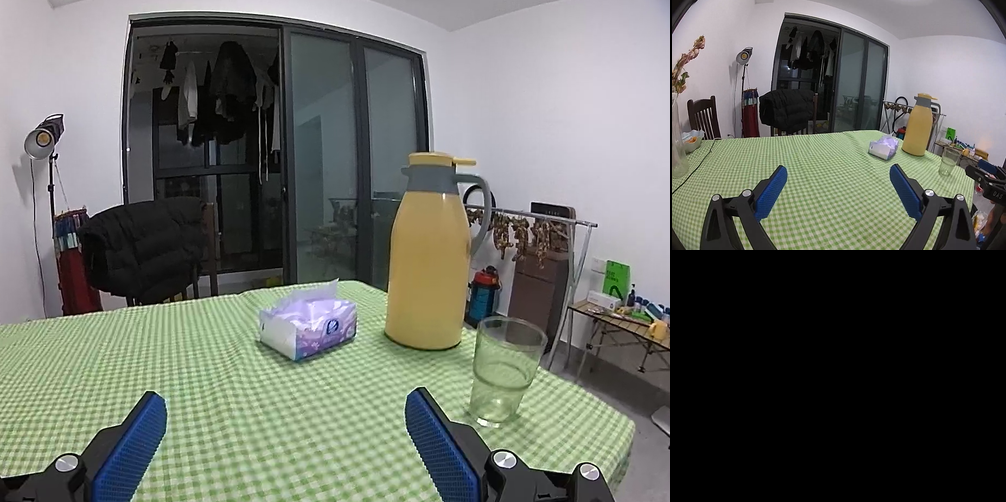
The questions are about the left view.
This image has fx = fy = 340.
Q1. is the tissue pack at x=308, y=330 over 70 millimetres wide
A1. yes

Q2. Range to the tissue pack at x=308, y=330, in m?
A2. 0.465 metres

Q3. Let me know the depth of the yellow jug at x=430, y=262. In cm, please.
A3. 45.8 centimetres

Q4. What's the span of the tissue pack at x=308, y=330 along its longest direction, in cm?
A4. 16.0 centimetres

